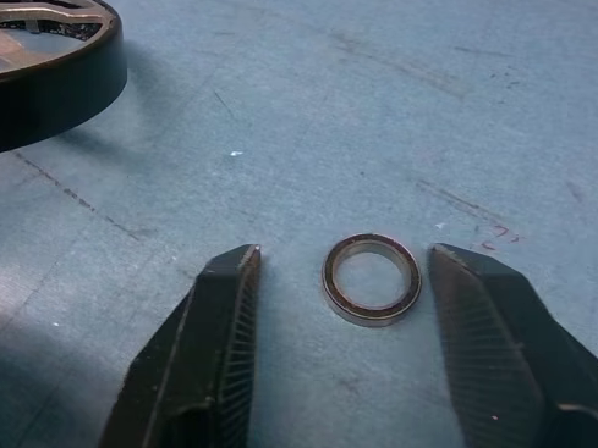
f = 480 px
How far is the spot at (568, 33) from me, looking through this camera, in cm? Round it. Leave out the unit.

17

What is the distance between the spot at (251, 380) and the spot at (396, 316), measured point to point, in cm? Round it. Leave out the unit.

4

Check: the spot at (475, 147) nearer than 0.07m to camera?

No

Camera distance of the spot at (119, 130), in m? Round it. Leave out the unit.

0.13

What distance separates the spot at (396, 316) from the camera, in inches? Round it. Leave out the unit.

4

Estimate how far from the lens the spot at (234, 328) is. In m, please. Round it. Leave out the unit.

0.07

